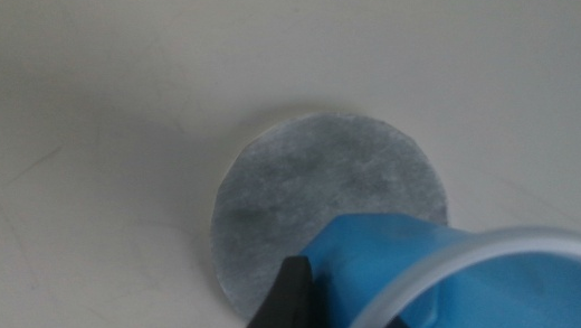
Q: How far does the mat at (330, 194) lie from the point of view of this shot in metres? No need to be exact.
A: 0.18 m
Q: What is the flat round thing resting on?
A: A pale, lightly scratched surface.
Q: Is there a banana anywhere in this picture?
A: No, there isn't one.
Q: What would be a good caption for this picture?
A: A blue object with a pale rim is seen up close above a round grey disc on a pale surface.
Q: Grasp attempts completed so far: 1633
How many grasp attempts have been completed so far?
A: So far, 1633 grasp attempts have been completed.
